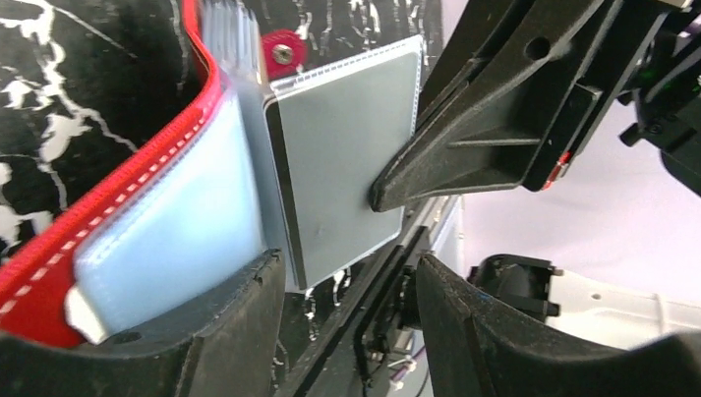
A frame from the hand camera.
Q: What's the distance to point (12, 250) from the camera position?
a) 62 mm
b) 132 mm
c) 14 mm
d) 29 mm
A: b
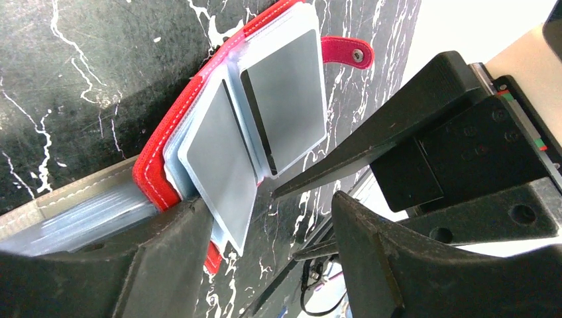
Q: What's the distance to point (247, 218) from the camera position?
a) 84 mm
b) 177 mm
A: b
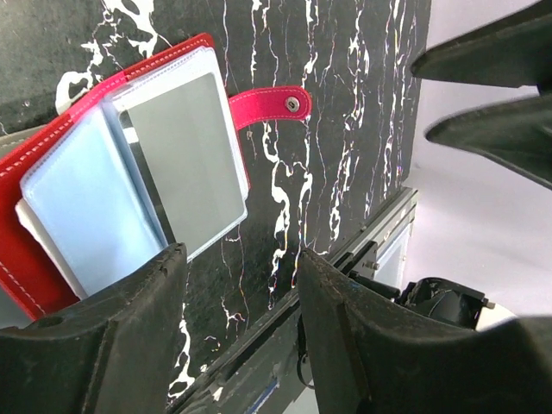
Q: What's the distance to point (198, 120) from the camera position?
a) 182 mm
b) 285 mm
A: a
